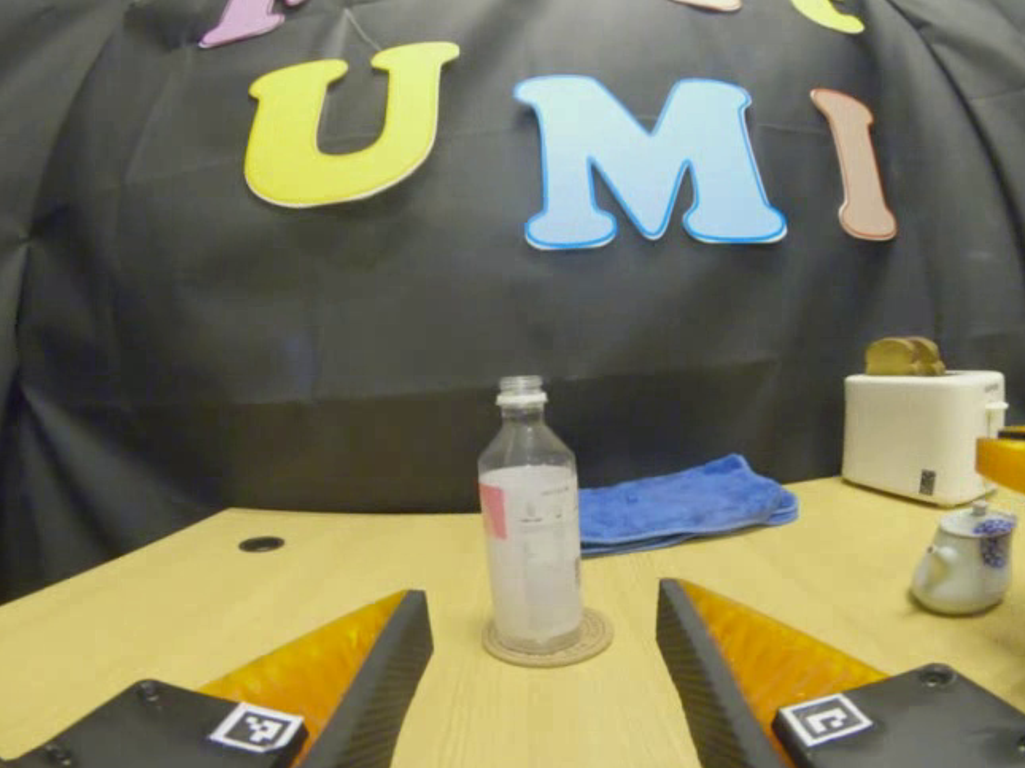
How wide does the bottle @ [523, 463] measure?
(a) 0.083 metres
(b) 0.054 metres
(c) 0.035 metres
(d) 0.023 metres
b

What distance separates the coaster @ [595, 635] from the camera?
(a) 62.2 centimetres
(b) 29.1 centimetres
b

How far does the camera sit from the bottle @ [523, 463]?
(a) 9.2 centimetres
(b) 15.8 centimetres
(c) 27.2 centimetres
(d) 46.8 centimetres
c

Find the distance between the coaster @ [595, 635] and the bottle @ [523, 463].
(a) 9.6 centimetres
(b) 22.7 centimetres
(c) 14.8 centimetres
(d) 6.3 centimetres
c

